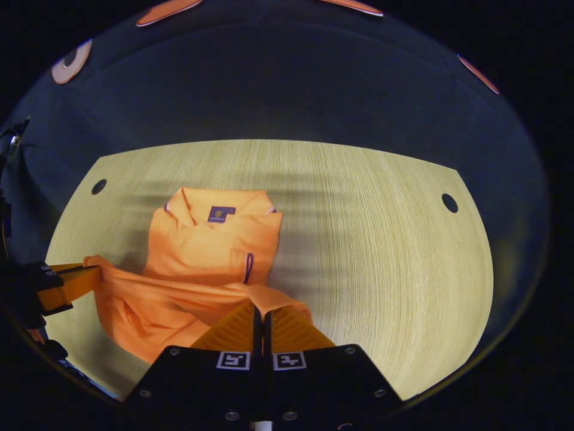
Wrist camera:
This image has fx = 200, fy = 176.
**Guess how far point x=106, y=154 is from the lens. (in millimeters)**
360 millimetres.

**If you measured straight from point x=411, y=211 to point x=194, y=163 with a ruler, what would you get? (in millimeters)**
431 millimetres.

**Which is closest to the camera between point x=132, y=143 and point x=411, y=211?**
Point x=411, y=211.

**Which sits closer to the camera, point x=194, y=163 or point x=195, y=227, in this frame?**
Point x=195, y=227.

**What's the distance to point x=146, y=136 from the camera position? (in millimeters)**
333 millimetres.

